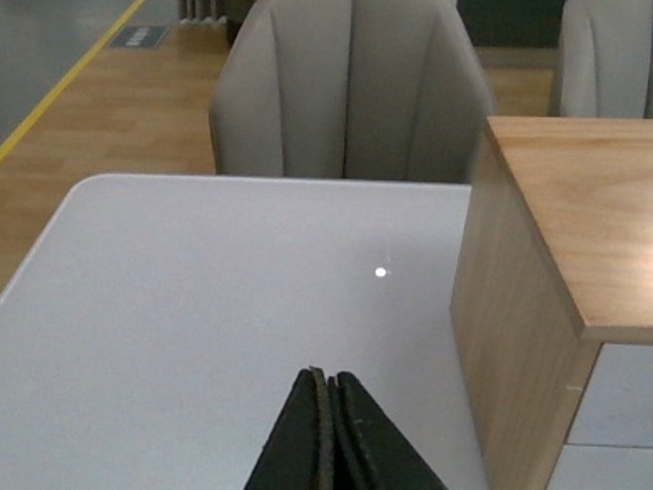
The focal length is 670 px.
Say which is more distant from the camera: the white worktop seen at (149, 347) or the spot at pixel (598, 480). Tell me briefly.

I'd go with the white worktop seen at (149, 347).

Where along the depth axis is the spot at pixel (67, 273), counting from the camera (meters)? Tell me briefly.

It's 0.71m away.

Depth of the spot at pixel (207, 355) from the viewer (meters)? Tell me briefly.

0.62m, roughly.

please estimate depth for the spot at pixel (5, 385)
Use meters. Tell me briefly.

Around 0.57m.

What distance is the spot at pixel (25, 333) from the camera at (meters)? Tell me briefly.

It's 0.63m away.

